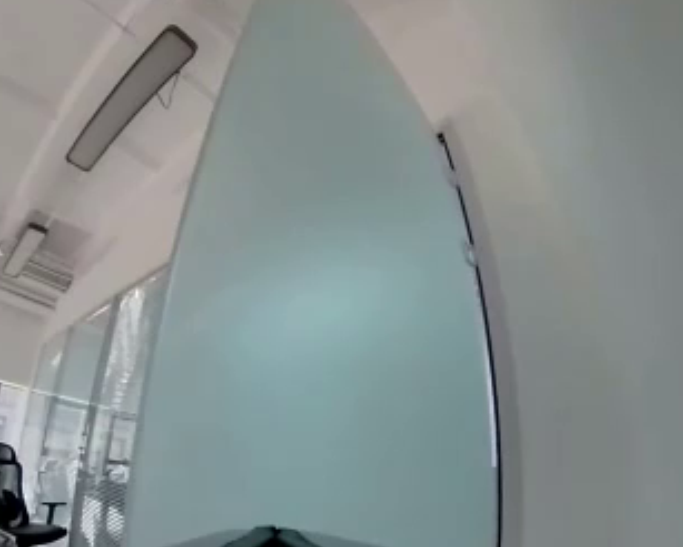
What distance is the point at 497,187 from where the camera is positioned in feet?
3.714

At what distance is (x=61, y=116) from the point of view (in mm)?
2211

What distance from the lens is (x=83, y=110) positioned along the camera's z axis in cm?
222.8

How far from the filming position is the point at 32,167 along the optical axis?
247.8cm

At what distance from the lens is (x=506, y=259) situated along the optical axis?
1.002 metres

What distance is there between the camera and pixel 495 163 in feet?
3.880

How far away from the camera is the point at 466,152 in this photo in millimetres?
1272

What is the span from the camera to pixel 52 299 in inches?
134.02
